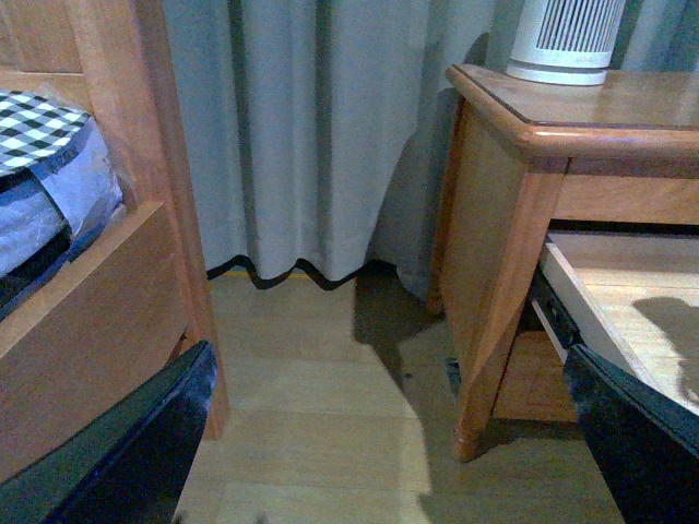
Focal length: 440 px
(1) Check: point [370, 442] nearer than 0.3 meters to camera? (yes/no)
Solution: No
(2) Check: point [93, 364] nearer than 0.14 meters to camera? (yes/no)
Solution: No
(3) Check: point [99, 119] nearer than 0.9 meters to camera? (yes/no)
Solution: Yes
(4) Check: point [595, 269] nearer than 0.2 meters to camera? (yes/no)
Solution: No
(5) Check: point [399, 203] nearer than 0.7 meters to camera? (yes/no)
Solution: No
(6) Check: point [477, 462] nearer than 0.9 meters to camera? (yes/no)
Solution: Yes
